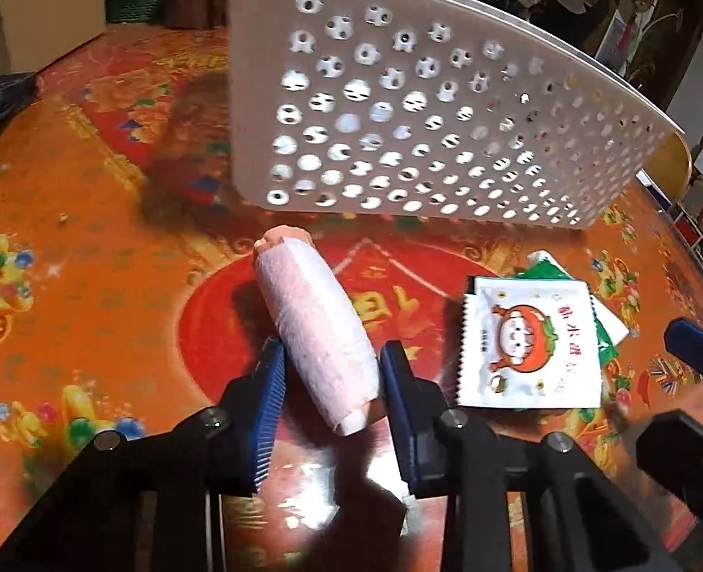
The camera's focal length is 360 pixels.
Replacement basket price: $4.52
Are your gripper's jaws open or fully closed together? Open
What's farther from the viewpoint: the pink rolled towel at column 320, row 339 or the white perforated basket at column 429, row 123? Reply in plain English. Between the pink rolled towel at column 320, row 339 and the white perforated basket at column 429, row 123, the one lying at greater depth is the white perforated basket.
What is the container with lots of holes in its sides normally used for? Holding or storing things
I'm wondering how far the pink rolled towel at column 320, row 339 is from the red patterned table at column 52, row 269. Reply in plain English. Going straight from the red patterned table at column 52, row 269 to the pink rolled towel at column 320, row 339 covers 138 mm.
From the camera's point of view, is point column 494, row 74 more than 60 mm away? yes
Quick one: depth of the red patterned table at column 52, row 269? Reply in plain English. The depth of the red patterned table at column 52, row 269 is 129 mm.
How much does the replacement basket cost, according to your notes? The replacement basket costs $4.52.
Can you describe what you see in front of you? A pale pink roll lies between two dark gripper jaws on a colourful patterned table, with small printed packets to the right and a white perforated basket behind.
